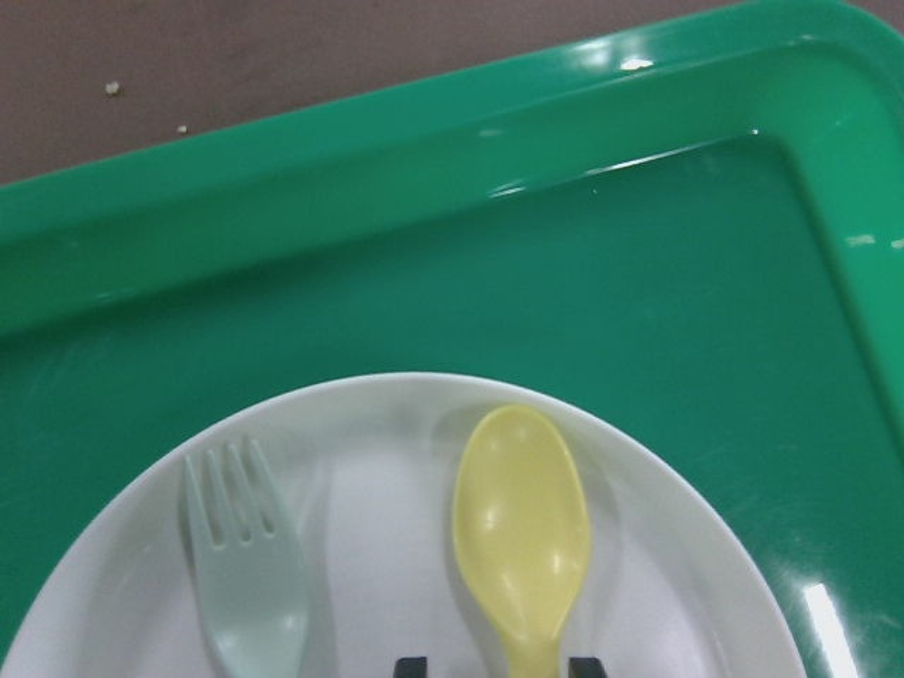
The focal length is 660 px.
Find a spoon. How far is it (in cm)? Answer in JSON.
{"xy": [519, 509], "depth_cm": 15.7}
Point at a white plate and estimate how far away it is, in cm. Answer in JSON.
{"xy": [675, 603], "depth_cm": 16.5}
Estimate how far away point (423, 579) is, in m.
0.16
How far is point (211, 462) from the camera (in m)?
0.15
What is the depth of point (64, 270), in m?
0.15
